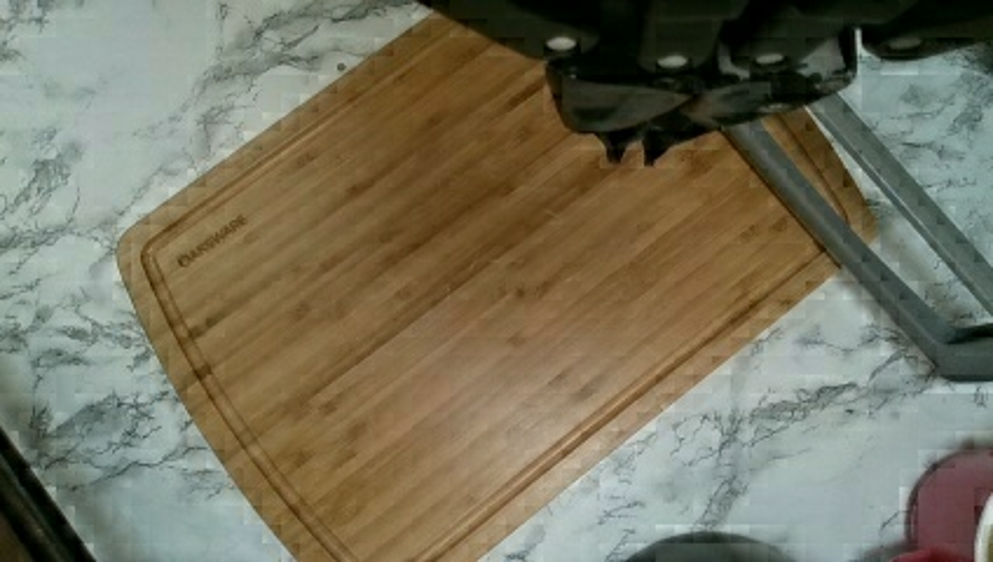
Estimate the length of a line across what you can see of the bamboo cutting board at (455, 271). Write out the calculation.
Actual size ≈ 29.9 cm
Endpoints: (220, 460), (599, 157)
Apparent size = √((599 - 220)² + (460 - 157)²) = 485 px
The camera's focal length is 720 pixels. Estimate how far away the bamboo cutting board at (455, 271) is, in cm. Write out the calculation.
Depth = focal length × actual size / apparent size = 720 × 29.9 / 485 = 44.4 cm
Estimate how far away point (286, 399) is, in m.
0.442
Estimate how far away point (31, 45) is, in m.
0.479
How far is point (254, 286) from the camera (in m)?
0.453
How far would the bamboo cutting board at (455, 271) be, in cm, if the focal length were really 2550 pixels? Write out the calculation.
Depth = focal length × actual size / apparent size = 2550 × 29.9 / 485 = 157.2 cm
